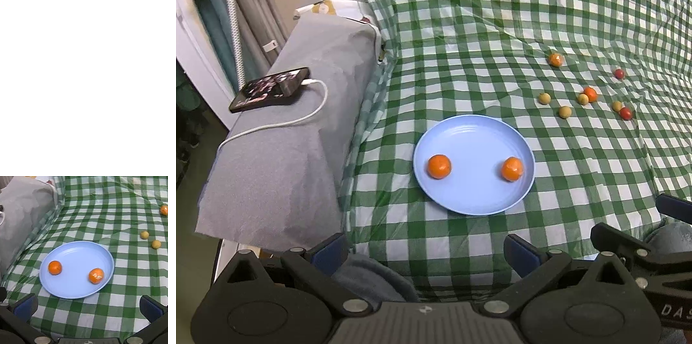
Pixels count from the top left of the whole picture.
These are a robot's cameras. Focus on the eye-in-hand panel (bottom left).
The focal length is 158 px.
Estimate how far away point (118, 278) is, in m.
0.390
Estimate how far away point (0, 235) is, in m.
0.407
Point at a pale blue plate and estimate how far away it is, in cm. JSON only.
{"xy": [78, 252], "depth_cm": 46.8}
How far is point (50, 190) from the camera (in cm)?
61.7
